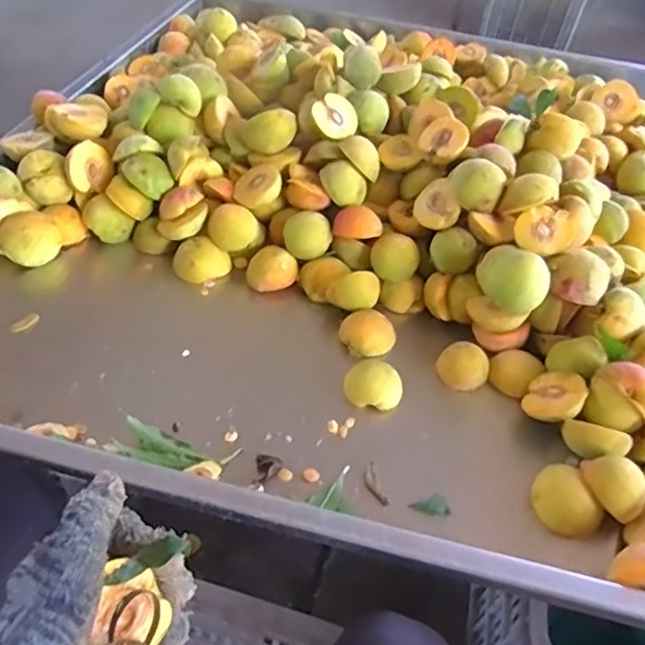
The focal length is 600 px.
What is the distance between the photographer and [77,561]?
0.31m

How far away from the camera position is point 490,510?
53.4 cm

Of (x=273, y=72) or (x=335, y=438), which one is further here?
(x=273, y=72)

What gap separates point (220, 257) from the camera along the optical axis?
0.72 m

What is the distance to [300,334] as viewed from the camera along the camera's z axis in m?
0.68

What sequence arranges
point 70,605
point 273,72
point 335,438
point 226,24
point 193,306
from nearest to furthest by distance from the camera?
point 70,605 → point 335,438 → point 193,306 → point 273,72 → point 226,24

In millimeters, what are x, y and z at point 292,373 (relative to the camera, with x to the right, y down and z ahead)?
(-31, 53, 621)

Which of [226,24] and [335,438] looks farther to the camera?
[226,24]

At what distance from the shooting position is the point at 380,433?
0.58 m

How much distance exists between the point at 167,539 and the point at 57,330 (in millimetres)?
375

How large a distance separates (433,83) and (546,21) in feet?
6.22

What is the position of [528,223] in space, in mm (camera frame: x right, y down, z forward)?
(222, -107, 644)

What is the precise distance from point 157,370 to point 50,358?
4.30 inches

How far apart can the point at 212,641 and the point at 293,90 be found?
71.9cm

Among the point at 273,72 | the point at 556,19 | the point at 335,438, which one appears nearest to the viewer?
the point at 335,438

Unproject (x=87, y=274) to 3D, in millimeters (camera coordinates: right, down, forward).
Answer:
(-284, -57, 723)

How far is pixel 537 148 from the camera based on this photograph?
2.315ft

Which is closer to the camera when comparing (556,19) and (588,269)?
(588,269)

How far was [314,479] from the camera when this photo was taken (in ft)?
1.74

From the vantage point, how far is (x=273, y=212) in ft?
2.44

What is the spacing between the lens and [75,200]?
71.5 centimetres

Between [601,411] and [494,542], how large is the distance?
0.17 m

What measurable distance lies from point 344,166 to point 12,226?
0.39 metres
